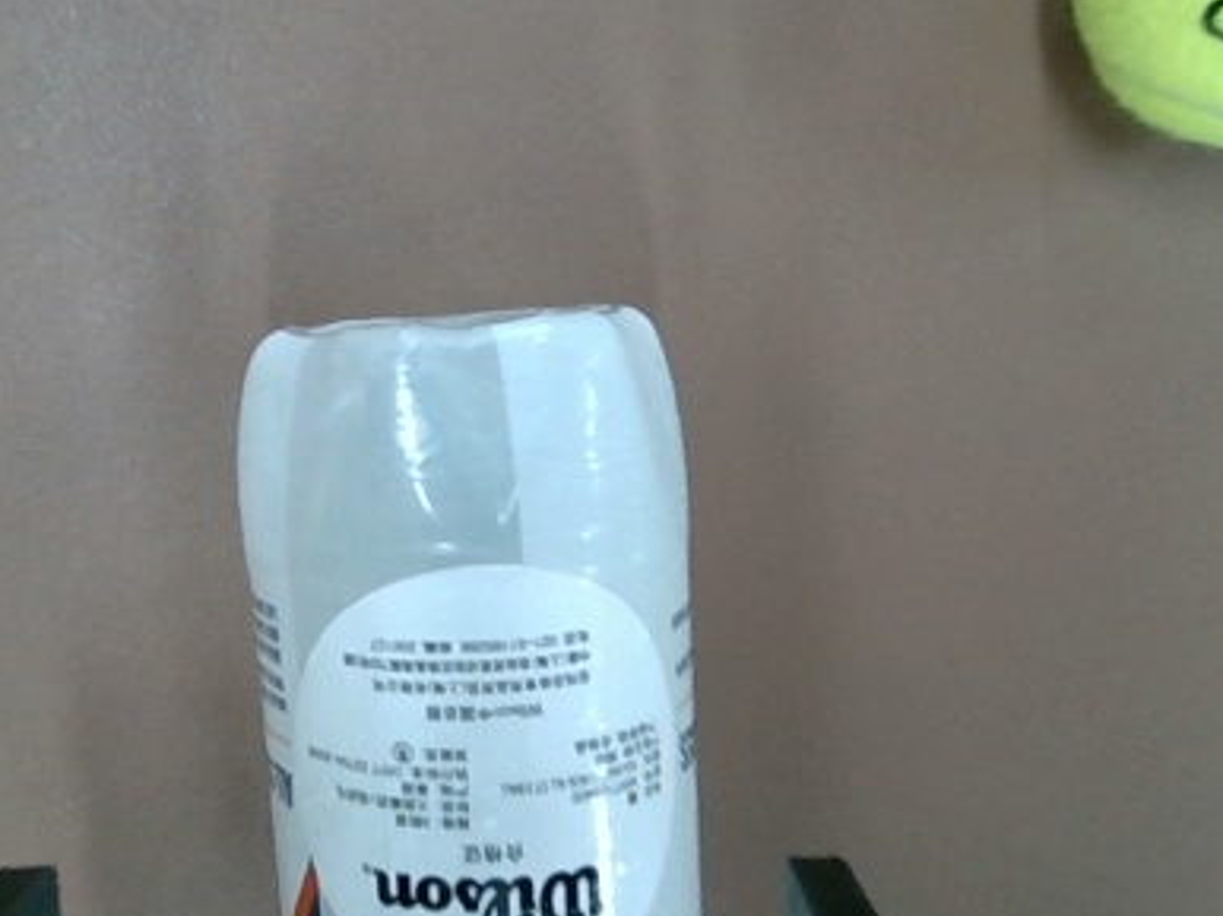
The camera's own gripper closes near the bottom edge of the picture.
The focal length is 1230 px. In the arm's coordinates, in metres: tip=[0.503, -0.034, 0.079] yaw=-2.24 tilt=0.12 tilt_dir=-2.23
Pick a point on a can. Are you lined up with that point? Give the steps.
Can: pixel (483, 778)
Spot straight below the gripper: (416, 830)
Offset right in the image ≈ 0.009 m
Offset up in the image ≈ 0.007 m
Image right, in the arm's axes = (cos(yaw), sin(yaw)) = (cos(-2.24), sin(-2.24)) = (-0.620, -0.784)
Image up, in the arm's axes = (-sin(yaw), cos(yaw)) = (0.784, -0.620)
Move = offset right × image right + offset up × image up = 0.009 × (-0.620, -0.784) + 0.007 × (0.784, -0.620) = (0.000, -0.011) m
Goal = tip + move = (0.503, -0.034) + (0.000, -0.011) = (0.503, -0.045) m
Length of the move = √(0.000² + (-0.011)²) = 0.011 m
Lined up (within 0.02 m)? 0.011 < 0.02, so yes
